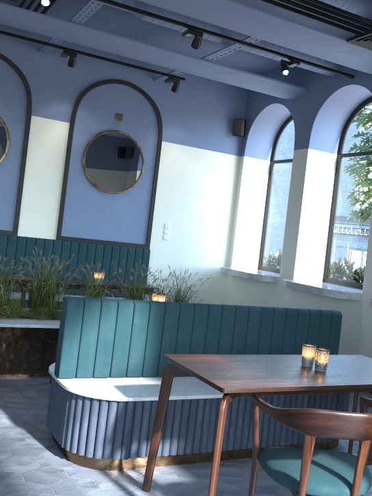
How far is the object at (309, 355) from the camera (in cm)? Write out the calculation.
Edge pixels: (309, 344), (306, 367)
Real size ≈ 13.6 cm
Size in pixels = √((309 - 306)² + (367 - 344)²) = 23 px
Focal length ≈ 600 px
Depth = focal length × real size / size in pixels = 600 × 13.6 / 23 = 354.8 cm
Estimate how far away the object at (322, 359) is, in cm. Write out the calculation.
Edge pixels: (323, 347), (319, 371)
Real size ≈ 13.3 cm
Size in pixels = √((323 - 319)² + (371 - 347)²) = 24 px
Depth = focal length × real size / size in pixels = 600 × 13.3 / 24 = 332.5 cm
